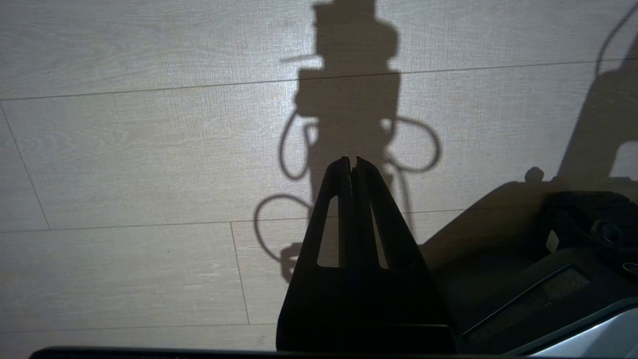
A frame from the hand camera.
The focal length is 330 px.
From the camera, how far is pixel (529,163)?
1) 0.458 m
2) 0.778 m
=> 1
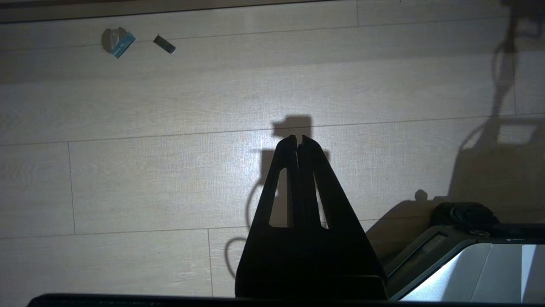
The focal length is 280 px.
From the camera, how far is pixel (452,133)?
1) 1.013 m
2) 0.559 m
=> 2
